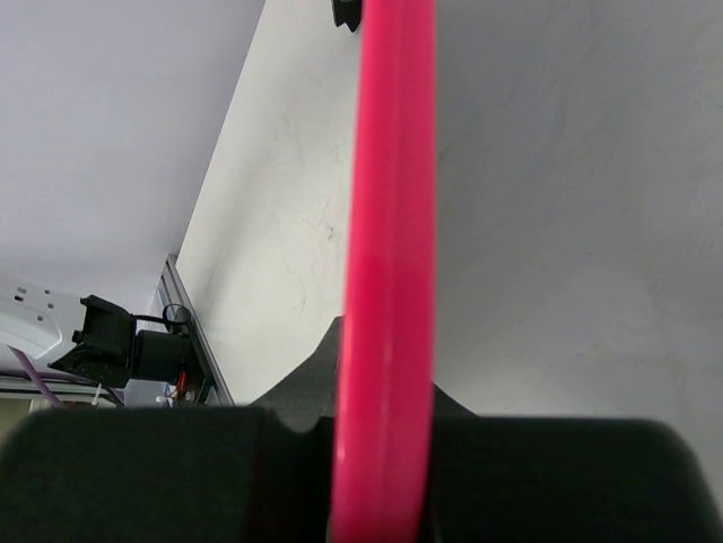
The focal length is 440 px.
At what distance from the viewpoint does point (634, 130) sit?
0.617ft

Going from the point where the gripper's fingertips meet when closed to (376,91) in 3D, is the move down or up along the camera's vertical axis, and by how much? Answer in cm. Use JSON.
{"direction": "up", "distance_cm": 4.4}

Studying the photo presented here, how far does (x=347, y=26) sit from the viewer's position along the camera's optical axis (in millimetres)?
433

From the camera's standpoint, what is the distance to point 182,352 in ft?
1.84

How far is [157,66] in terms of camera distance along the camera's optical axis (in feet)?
2.32

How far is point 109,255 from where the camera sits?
2.536 feet

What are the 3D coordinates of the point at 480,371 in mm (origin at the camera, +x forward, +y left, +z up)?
(224, -60, -48)

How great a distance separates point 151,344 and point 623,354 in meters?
0.52

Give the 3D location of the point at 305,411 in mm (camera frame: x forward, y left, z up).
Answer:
(75, 10, -23)

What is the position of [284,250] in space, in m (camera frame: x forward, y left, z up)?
(0.436, 0.077, 0.027)

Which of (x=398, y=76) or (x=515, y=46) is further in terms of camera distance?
(x=515, y=46)

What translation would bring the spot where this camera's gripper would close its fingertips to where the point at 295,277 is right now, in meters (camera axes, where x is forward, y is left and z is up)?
(0.256, 0.060, 0.017)

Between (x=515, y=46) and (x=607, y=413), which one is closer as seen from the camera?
(x=607, y=413)

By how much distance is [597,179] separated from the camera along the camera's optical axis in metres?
0.20

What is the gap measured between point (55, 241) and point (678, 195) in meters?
0.84

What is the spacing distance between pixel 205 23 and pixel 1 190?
412mm

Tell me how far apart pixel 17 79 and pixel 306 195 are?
1.743 ft

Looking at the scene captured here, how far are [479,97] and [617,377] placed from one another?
17.8 cm

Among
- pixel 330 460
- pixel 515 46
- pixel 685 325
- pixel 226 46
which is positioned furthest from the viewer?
pixel 226 46

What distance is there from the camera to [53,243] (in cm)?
72.5

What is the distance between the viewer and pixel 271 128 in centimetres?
54.1

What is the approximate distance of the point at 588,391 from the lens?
0.591 ft

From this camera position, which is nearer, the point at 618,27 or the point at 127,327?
the point at 618,27

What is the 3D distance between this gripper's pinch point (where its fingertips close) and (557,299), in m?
0.10

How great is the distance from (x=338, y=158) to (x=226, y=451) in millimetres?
377

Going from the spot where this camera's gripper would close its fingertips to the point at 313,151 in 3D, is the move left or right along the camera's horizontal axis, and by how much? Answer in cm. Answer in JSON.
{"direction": "left", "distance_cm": 4.7}

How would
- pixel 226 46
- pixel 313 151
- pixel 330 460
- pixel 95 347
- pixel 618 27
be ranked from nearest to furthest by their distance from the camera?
pixel 330 460, pixel 618 27, pixel 313 151, pixel 95 347, pixel 226 46
